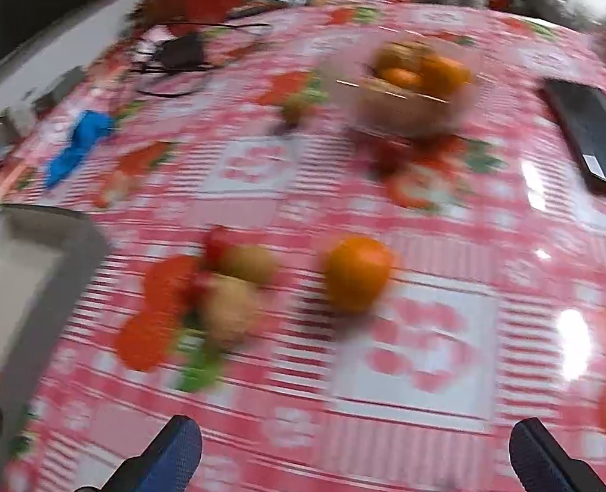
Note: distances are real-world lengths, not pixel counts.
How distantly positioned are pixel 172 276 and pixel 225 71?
0.978 feet

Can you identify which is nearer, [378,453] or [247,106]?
[378,453]

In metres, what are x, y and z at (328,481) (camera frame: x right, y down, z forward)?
(0.008, 0.089, 0.121)

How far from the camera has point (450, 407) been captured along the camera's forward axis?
0.129 metres

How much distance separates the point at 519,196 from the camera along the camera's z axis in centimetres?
19.2

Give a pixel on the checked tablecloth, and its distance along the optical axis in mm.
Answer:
(470, 443), 117 mm

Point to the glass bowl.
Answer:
(410, 94)

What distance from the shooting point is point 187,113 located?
0.345m

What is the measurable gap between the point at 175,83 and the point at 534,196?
0.423m

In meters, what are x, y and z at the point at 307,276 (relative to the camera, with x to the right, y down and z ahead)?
(0.002, 0.015, 0.185)

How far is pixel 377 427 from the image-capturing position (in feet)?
0.429

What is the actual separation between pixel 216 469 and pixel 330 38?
1.487ft

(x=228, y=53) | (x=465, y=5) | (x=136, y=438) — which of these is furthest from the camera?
(x=465, y=5)

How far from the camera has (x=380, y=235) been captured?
193 mm

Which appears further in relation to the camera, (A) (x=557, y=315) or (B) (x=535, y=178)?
(B) (x=535, y=178)

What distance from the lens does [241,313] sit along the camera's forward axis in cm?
15.6

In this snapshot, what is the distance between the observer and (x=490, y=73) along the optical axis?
0.297 meters

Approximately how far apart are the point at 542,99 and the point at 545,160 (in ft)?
0.328

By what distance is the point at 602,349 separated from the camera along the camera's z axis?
0.124 meters
